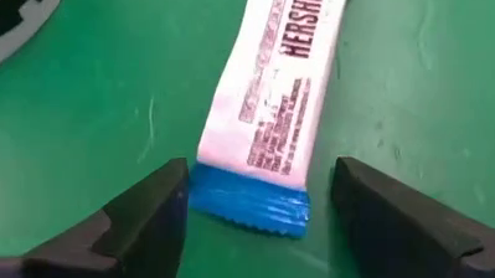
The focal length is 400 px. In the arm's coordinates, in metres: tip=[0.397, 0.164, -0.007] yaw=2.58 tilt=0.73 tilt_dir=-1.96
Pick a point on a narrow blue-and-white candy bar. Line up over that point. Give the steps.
Narrow blue-and-white candy bar: pixel (278, 80)
Spot straight below the gripper: (268, 177)
Offset right in the image: about 0.005 m
Offset up in the image: about 0.024 m
Image right, in the arm's axes = (cos(yaw), sin(yaw)) = (cos(2.58), sin(2.58)) = (-0.846, 0.533)
Image up, in the arm's axes = (-sin(yaw), cos(yaw)) = (-0.533, -0.846)
Move = offset right * image right + offset up * image up = 0.005 * (-0.846, 0.533) + 0.024 * (-0.533, -0.846) = (-0.017, -0.018) m
Goal = tip + move = (0.397, 0.164) + (-0.017, -0.018) = (0.380, 0.146) m
Distance to move = sqrt((-0.017)^2 + (-0.018)^2) = 0.025 m
Lined up already (within 0.02 m)? 0.025 >= 0.02, so no
